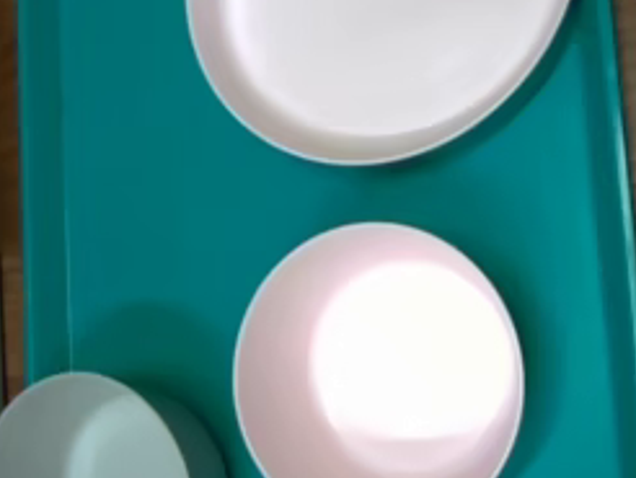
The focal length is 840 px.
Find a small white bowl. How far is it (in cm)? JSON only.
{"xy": [376, 342], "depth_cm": 35.7}
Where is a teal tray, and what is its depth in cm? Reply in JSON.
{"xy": [169, 207], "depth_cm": 41.6}
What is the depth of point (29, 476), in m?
0.400
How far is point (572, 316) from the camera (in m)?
0.344
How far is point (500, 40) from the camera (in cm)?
35.6
